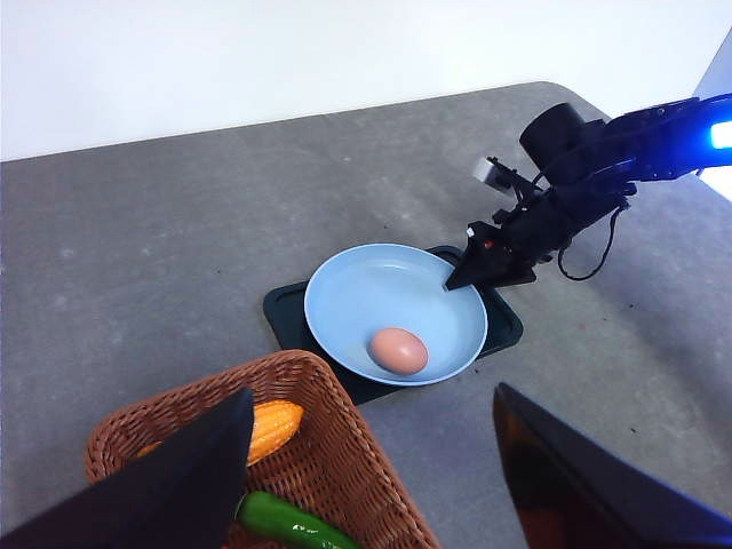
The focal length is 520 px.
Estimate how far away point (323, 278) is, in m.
0.598
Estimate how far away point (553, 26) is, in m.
1.048
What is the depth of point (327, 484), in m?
0.447
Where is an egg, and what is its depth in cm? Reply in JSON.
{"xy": [397, 349], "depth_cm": 52.3}
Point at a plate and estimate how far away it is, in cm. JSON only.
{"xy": [374, 286], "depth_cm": 62.6}
